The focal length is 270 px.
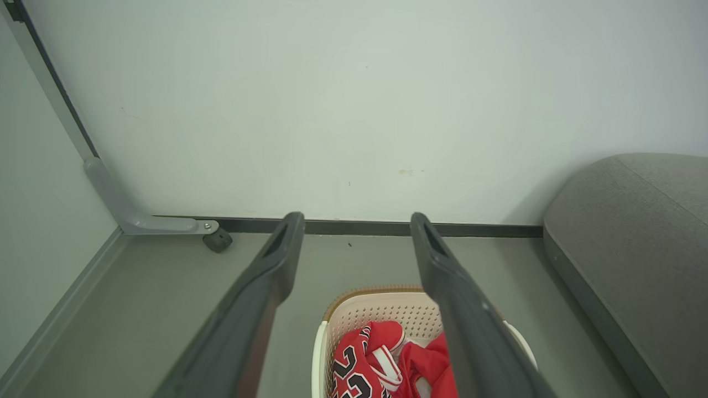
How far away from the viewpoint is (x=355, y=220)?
0.691m

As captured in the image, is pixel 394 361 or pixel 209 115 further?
pixel 209 115

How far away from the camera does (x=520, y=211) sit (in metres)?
0.714

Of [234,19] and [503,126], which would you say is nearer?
[234,19]

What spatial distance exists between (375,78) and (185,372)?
0.505m

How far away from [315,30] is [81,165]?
0.497 m

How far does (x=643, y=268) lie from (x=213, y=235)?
2.784 ft

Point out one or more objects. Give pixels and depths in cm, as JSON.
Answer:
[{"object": "clothing", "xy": [382, 359], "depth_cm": 41.8}, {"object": "grey seat", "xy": [625, 232], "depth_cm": 47.2}, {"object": "basket", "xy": [382, 301], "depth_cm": 44.8}]

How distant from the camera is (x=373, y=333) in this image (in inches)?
17.30

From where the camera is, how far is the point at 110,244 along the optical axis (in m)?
0.546

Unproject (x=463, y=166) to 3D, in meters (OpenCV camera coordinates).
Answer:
(0.247, -0.103, 0.605)

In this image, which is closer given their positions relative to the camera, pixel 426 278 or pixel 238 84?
pixel 426 278

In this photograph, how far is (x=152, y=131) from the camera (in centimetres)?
50.6

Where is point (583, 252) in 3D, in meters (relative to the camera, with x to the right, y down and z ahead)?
(0.483, 0.088, 0.550)

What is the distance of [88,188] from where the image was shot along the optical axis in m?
0.490

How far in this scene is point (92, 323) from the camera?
48.4cm

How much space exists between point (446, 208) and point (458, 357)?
65.8 centimetres

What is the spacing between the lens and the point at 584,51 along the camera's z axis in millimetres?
459
